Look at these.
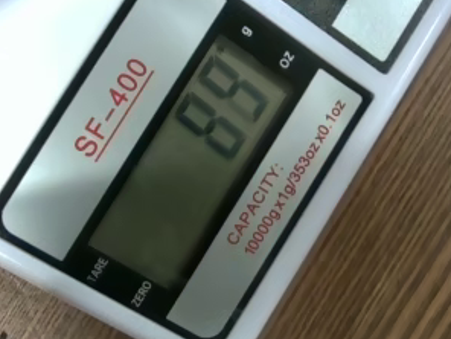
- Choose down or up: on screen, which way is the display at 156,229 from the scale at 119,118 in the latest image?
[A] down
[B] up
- A
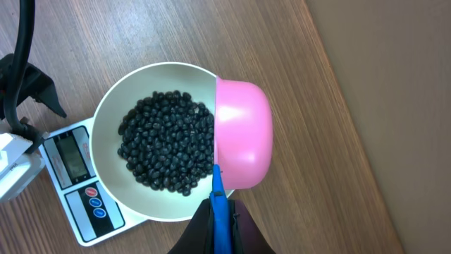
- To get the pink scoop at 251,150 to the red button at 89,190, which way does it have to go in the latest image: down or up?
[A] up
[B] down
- B
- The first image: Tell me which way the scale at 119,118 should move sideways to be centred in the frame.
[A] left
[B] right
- B
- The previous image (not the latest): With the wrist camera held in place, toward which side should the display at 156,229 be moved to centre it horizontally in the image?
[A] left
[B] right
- B
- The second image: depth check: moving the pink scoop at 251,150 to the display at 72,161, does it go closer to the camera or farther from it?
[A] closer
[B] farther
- B
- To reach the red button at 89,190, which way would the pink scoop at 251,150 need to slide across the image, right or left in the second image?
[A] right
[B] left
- B
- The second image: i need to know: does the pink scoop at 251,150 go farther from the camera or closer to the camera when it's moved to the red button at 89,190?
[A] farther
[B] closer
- A
